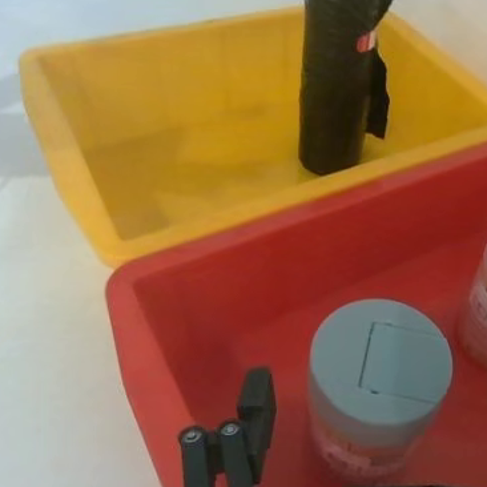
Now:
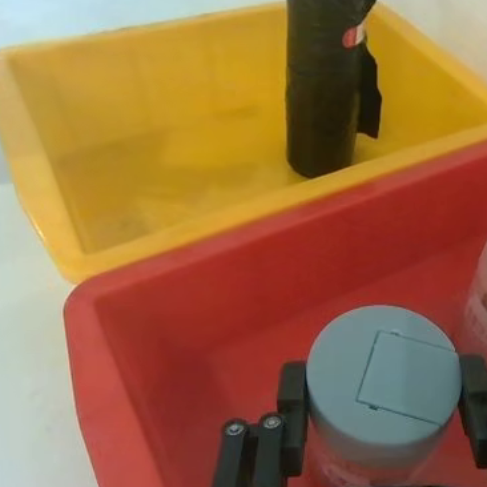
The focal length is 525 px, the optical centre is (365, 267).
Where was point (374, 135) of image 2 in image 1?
[381, 135]
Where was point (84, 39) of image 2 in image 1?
[109, 40]
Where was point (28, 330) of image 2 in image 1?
[58, 315]
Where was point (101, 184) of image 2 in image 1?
[122, 178]
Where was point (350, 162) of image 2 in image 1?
[358, 161]
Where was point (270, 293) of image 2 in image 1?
[289, 281]
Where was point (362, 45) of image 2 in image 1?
[374, 51]
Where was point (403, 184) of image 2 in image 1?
[413, 180]
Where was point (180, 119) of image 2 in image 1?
[195, 117]
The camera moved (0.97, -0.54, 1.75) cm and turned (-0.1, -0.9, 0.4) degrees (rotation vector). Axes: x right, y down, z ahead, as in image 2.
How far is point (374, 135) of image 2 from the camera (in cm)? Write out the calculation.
In image 1: (381, 135)
Lens distortion: small
Corrected for the turn = (381, 135) rotated by (0.1, 0.9, -0.4) degrees = (388, 134)
Shift in x = 388 - 374 = 14 px
Pixels from centre = 388 - 365 = 23 px
Depth = (focal length * move right - pixels from centre * move ahead) / shift = (525 * 0.97 - 23 * 1.75) / 14 = (509.25 - 40.25) / 14 = 469 / 14 = 33.5 cm
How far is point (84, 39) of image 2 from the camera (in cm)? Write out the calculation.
In image 1: (109, 40)
Lens distortion: small
Corrected for the turn = (109, 40) rotated by (0.1, 0.9, -0.4) degrees = (117, 42)
Shift in x = 117 - 84 = 33 px
Pixels from centre = 117 - 365 = -248 px
Depth = (focal length * move right - pixels from centre * move ahead) / shift = (525 * 0.97 - (-248) * 1.75) / 33 = (509.25 - (-434)) / 33 = 943.25 / 33 = 28.6 cm
